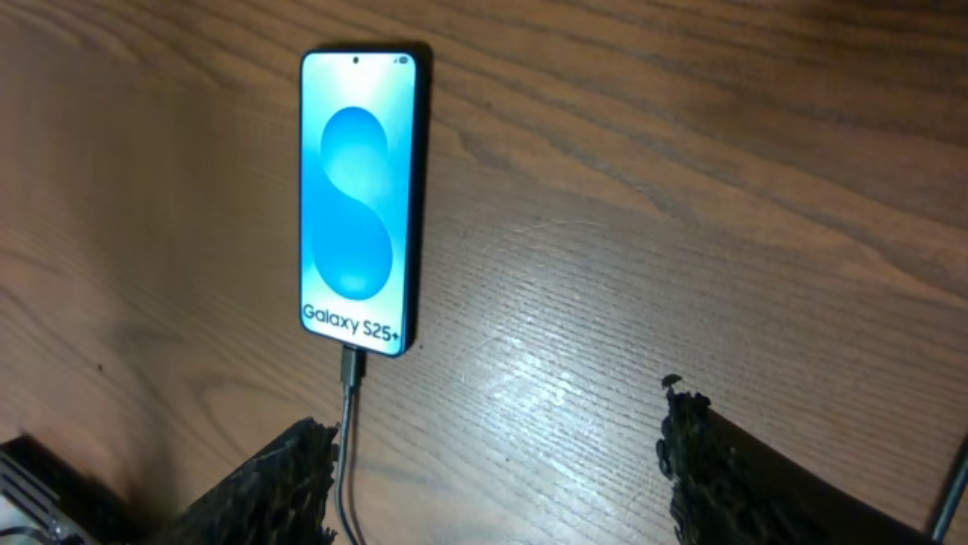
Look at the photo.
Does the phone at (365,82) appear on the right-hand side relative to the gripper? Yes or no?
no

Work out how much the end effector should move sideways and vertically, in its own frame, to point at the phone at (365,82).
5.8 cm to the left, then 5.5 cm up

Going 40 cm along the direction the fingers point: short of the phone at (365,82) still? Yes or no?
no

